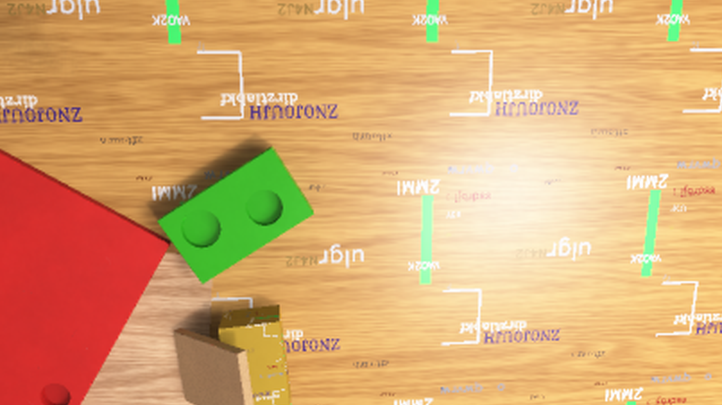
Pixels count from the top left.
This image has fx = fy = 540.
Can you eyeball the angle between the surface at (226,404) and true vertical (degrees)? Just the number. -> 44
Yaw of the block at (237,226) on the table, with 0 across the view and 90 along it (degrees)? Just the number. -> 31
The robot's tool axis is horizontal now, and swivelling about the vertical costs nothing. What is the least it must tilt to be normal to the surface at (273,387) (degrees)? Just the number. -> 90
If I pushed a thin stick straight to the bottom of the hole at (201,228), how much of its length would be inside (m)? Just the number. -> 0.008
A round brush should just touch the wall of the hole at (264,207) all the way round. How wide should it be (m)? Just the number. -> 0.027
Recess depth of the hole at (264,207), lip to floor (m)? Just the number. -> 0.010
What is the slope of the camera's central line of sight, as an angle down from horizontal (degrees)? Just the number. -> 78
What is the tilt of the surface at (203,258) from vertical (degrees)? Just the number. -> 90
